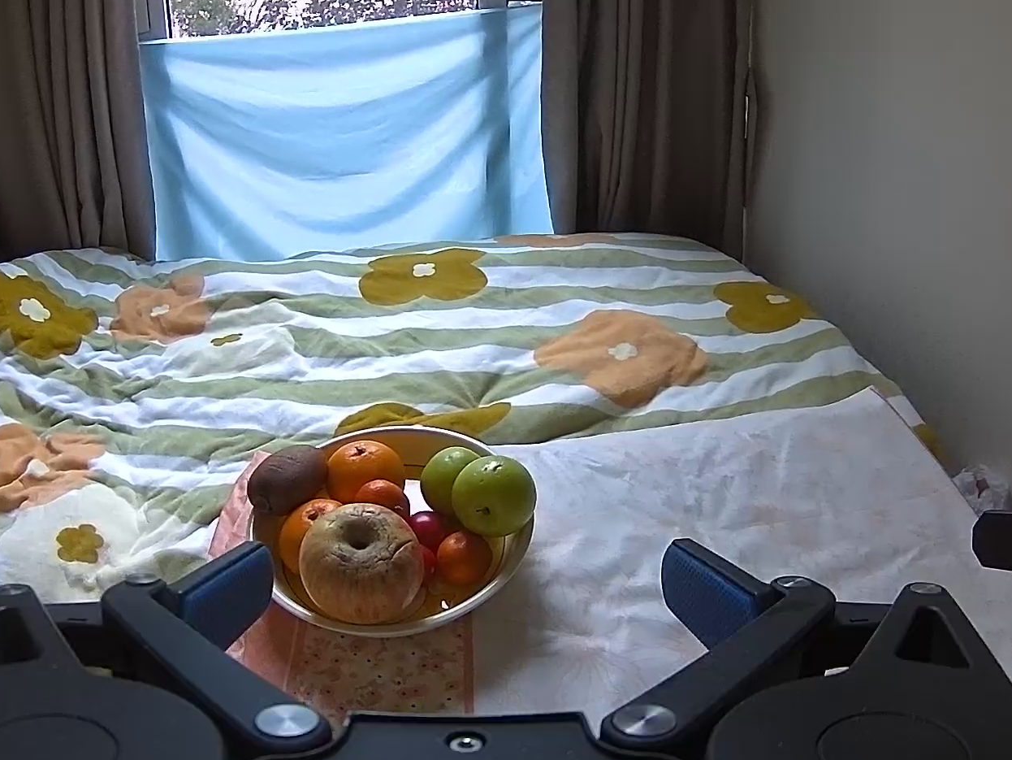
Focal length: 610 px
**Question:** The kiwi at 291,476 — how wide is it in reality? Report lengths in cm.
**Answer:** The estimated width of the kiwi at 291,476 is 4.0 cm.

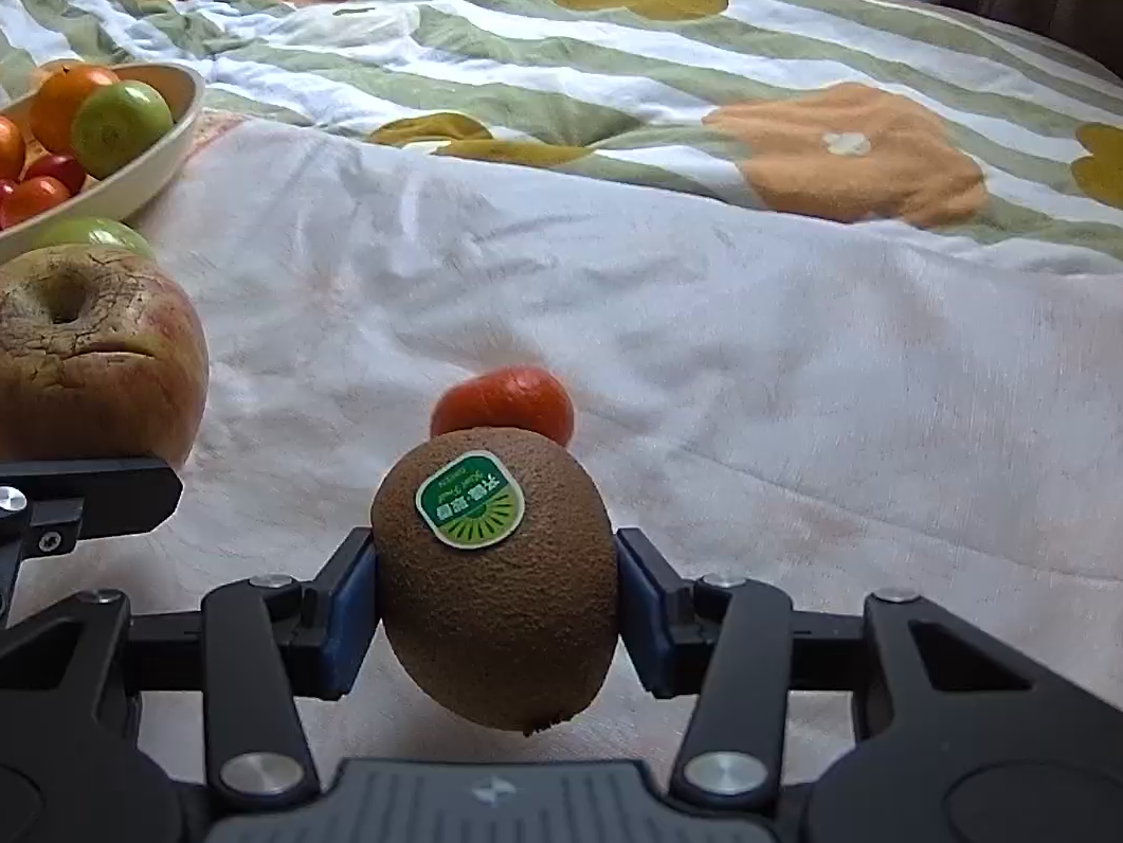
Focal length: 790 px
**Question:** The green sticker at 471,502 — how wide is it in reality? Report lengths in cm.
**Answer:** The estimated width of the green sticker at 471,502 is 1.6 cm.

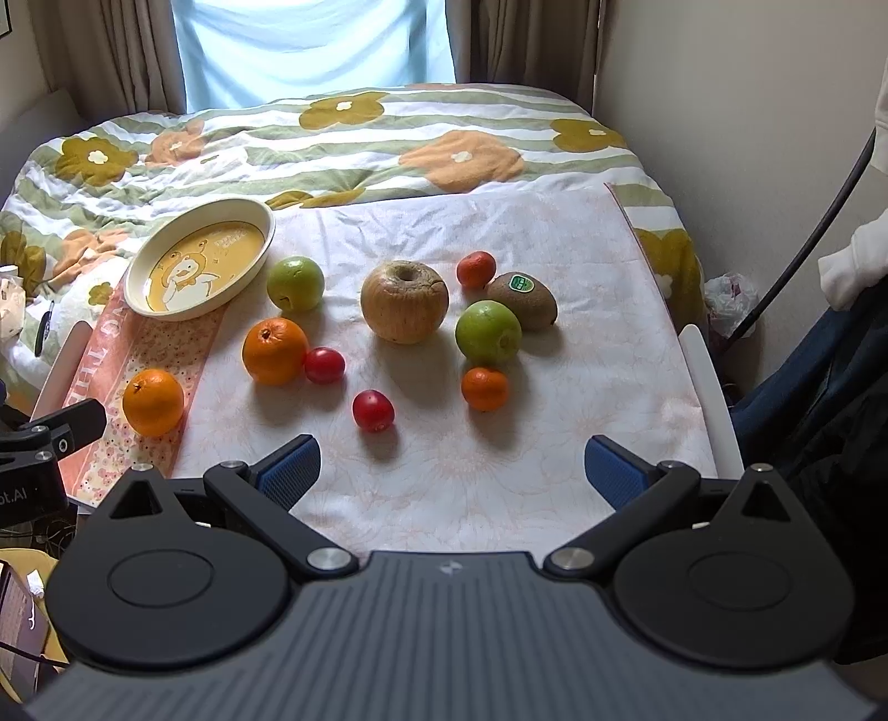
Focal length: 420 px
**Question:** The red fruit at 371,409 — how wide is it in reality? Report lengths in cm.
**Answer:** The estimated width of the red fruit at 371,409 is 3.2 cm.

